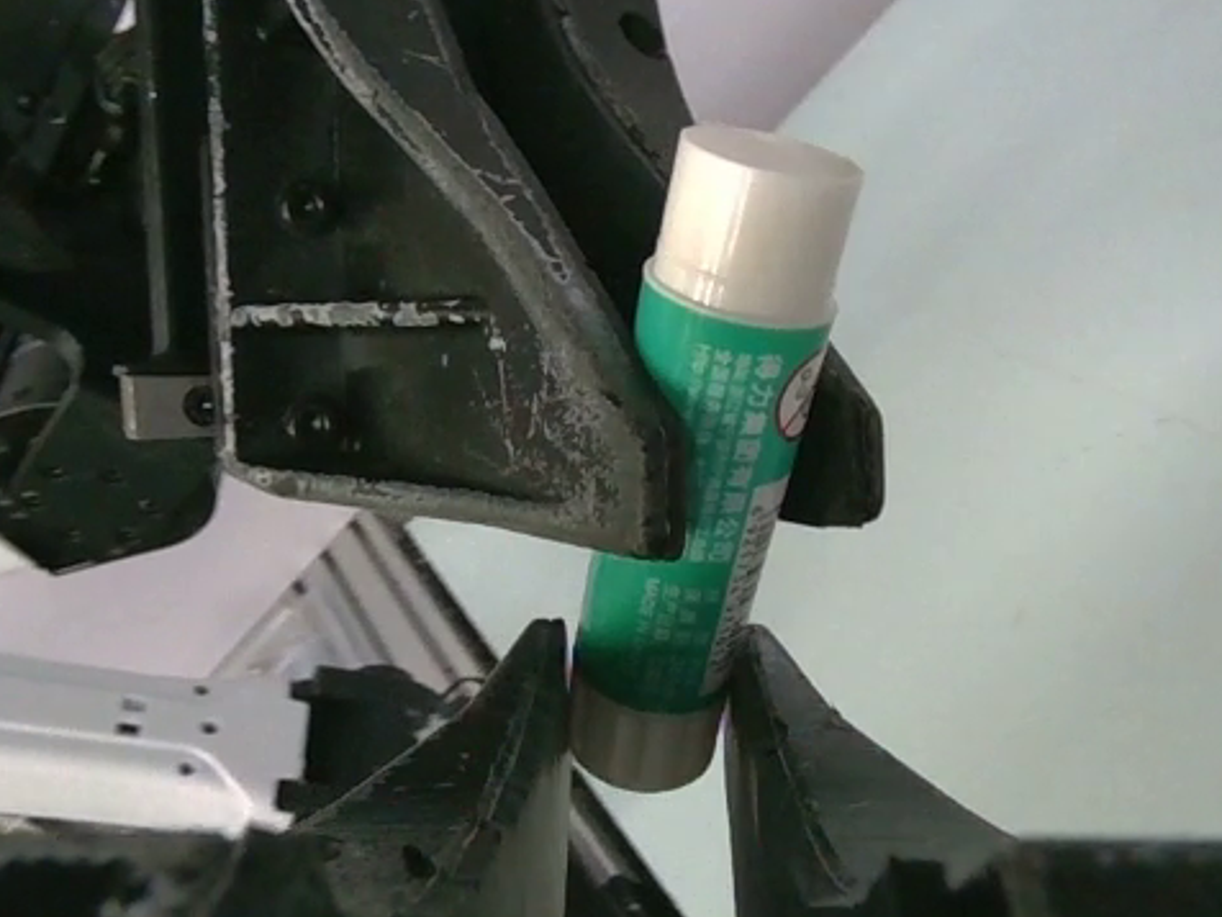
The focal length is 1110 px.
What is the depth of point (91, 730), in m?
0.414
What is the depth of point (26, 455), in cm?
25.6
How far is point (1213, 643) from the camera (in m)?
0.425
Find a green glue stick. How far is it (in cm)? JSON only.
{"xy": [761, 191], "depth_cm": 9.7}
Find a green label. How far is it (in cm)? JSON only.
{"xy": [730, 371], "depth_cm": 10.4}
